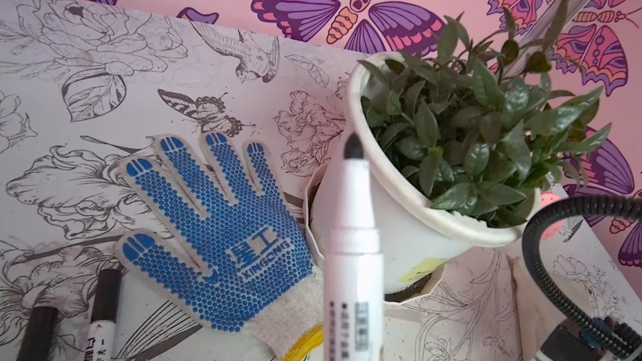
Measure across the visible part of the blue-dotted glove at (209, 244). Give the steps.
Physical size ≈ 18.3 cm
Edge pixels: (160, 137), (249, 330)
Size in pixels = √((249 - 160)² + (330 - 137)²) = 213 px
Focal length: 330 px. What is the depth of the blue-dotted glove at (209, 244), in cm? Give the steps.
Distance = focal length · physical size / size in pixels = 330 · 18.3 / 213 = 28.4 cm
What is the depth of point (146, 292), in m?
0.239
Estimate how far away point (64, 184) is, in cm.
25.0
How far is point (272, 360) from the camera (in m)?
0.251
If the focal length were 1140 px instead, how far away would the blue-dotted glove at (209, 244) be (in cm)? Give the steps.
Distance = focal length · physical size / size in pixels = 1140 · 18.3 / 213 = 97.9 cm
